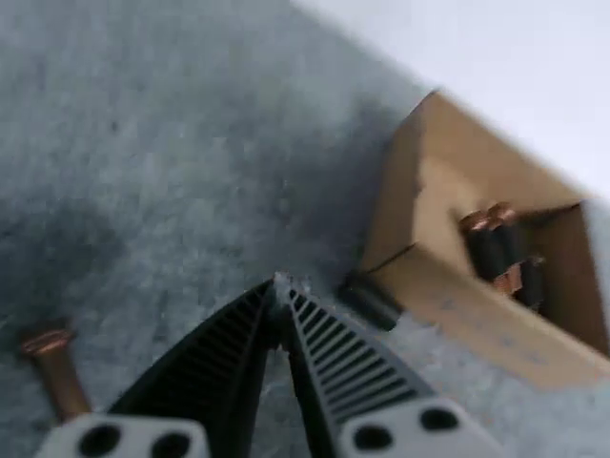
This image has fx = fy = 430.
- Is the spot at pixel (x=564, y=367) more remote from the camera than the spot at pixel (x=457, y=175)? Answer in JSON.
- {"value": false}
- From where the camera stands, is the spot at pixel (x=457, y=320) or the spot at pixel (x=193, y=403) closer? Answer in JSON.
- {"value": "spot at pixel (x=193, y=403)"}
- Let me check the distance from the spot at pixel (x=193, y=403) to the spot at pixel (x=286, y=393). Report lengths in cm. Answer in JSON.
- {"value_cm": 12.1}
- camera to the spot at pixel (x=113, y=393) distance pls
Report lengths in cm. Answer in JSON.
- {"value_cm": 16.5}
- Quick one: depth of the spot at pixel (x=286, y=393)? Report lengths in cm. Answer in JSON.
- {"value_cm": 19.7}
